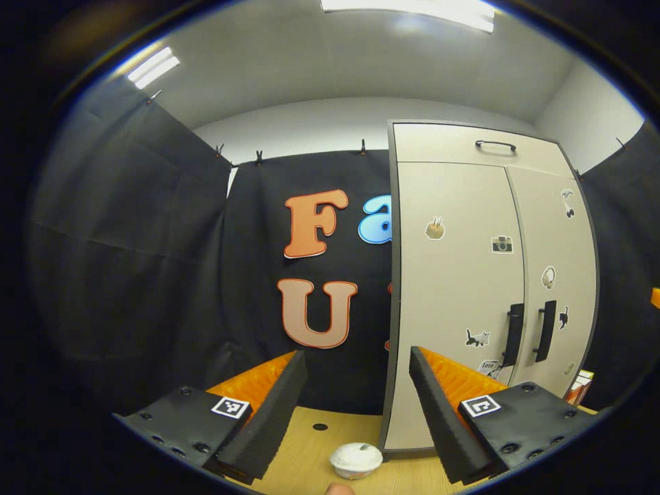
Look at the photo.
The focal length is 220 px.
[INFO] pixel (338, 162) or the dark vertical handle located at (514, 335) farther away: Pixel (338, 162).
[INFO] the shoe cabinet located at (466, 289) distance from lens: 34 cm.
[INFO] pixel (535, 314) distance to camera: 28 cm.
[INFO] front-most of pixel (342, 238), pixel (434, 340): Pixel (434, 340).
